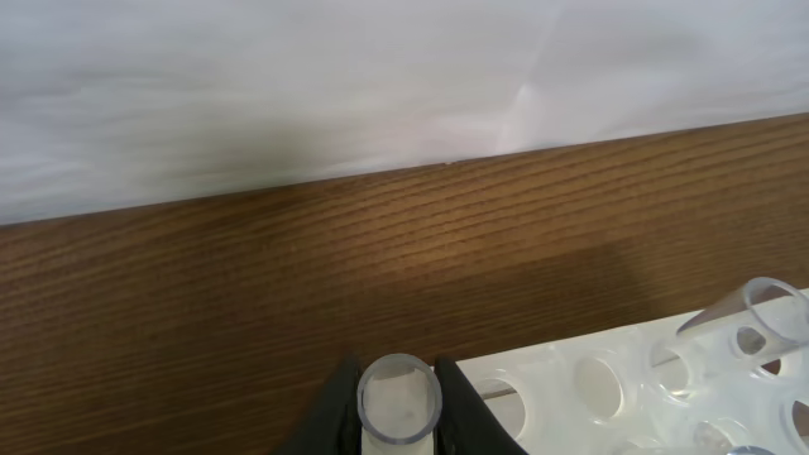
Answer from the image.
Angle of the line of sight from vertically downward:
31°
